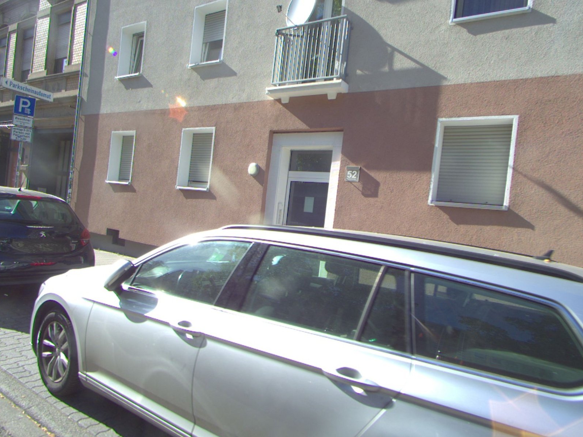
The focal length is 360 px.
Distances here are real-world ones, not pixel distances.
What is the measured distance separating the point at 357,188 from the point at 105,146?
7.75 m

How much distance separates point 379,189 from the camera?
19.9ft

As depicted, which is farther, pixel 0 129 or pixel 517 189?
pixel 0 129

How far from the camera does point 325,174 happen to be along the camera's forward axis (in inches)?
281

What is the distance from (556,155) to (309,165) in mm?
4123

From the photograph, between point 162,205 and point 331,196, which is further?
point 162,205

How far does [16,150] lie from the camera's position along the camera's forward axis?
14418 millimetres

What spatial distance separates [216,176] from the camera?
807 centimetres

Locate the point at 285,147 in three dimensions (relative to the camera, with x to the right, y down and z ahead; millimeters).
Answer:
(-125, -1395, 7359)

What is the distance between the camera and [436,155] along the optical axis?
5.63 meters

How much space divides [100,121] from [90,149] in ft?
2.83

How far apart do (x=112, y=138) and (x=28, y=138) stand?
213cm

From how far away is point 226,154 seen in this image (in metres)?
7.96

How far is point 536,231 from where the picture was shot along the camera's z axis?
488 cm

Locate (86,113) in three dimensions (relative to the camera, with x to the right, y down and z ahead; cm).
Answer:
(-611, -302, 1096)

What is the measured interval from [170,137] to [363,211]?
210 inches

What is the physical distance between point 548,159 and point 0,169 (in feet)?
59.2

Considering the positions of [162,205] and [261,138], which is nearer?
[261,138]

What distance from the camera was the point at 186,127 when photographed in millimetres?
8650

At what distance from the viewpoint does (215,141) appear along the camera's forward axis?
26.6 feet

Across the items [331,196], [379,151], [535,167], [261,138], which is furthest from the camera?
[261,138]

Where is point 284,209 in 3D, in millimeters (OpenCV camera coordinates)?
(-155, -167, 7548)

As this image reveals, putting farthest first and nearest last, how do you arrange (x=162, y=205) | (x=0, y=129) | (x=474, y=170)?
(x=0, y=129)
(x=162, y=205)
(x=474, y=170)
